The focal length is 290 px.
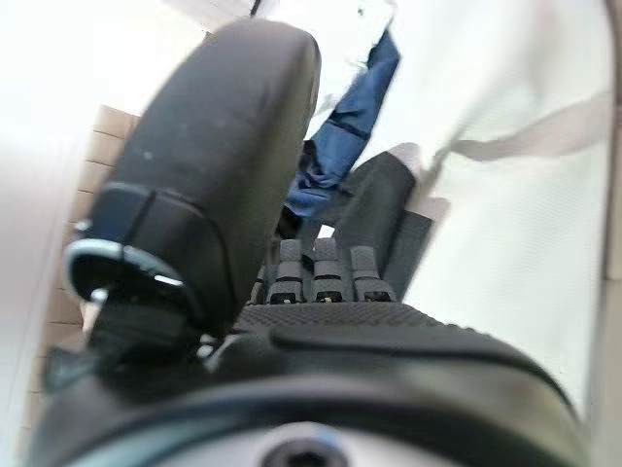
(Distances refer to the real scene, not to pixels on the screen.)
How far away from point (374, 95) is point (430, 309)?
0.277 meters

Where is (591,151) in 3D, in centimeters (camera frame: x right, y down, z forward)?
(32.3, -8.5, 30.8)

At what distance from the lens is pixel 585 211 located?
30.1 cm

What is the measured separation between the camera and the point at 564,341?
0.283 meters

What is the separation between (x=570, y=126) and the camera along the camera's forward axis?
0.312m

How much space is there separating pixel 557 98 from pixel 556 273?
19.1 cm

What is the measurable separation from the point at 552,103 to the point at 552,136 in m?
0.039

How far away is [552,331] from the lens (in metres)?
0.283

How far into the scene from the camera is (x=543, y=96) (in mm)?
319

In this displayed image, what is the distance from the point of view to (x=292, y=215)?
430 mm

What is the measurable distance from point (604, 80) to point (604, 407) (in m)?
0.358

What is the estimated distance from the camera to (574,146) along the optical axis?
1.013 feet

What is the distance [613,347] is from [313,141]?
426 millimetres

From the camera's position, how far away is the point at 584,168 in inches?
12.03

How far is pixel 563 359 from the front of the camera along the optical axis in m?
0.280

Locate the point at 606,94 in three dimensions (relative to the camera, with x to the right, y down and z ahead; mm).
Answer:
(353, -151, 317)

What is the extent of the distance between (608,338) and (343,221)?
31.4 cm

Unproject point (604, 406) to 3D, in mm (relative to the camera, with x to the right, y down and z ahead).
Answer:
(339, 187, 303)
